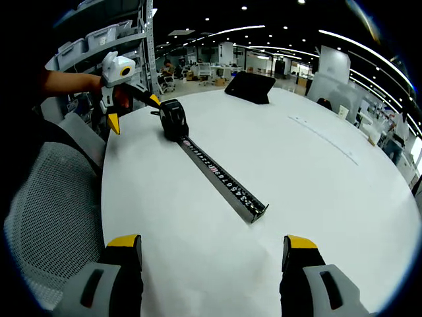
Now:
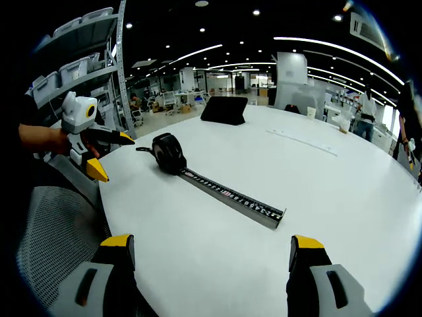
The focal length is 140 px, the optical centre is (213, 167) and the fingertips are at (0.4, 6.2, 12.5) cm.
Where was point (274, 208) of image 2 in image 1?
[257, 199]
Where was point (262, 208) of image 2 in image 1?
[243, 195]
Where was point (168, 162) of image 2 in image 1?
[169, 127]
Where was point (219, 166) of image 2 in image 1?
[221, 141]
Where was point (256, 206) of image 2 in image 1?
[238, 191]
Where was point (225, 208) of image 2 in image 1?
[209, 185]
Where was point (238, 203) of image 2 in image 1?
[221, 183]
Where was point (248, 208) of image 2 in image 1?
[228, 191]
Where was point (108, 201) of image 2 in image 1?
[110, 157]
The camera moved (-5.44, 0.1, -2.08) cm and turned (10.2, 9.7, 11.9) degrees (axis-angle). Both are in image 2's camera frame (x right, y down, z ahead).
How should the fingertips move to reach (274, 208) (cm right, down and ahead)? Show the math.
In image 1: (257, 199)
Lens distortion: too large to triangulate
Estimated depth ≈ 19.2 cm
Right of the camera ≈ 9.3 cm
Down from the camera ≈ 6.1 cm
From the fingertips = (right, down, depth) - fingertips = (9.3, 6.1, 19.2) - (0.4, 6.2, 12.5) = (8.9, -0.1, 6.7) cm
Would the fingertips close on that exact spot? no
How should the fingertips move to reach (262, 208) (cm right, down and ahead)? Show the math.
In image 1: (243, 195)
Lens distortion: too large to triangulate
Estimated depth ≈ 19.9 cm
Right of the camera ≈ 7.5 cm
Down from the camera ≈ 6.2 cm
From the fingertips = (right, down, depth) - fingertips = (7.5, 6.2, 19.9) - (0.4, 6.2, 12.5) = (7.1, 0.0, 7.4) cm
Would the fingertips close on that exact spot? no
